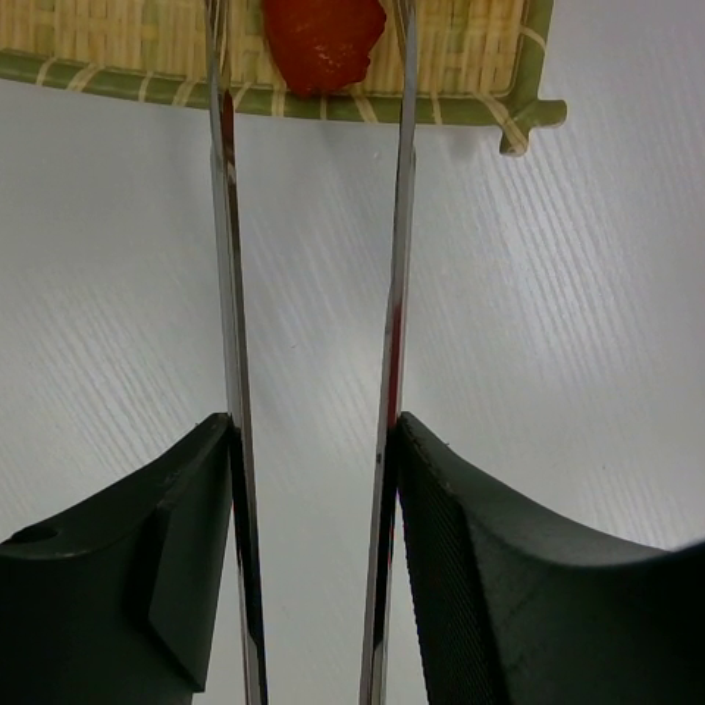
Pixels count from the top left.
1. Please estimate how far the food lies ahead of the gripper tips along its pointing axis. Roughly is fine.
11 centimetres
